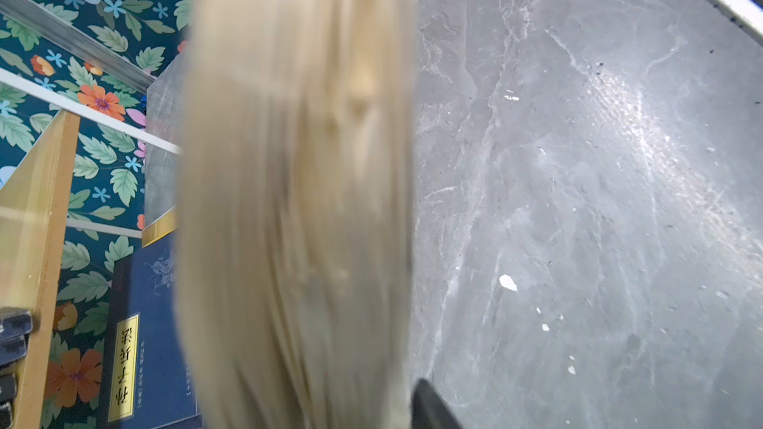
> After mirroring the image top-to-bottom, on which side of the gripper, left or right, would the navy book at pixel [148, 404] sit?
left
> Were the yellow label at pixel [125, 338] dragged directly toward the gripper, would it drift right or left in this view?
right
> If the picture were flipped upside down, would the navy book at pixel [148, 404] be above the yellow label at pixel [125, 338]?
yes
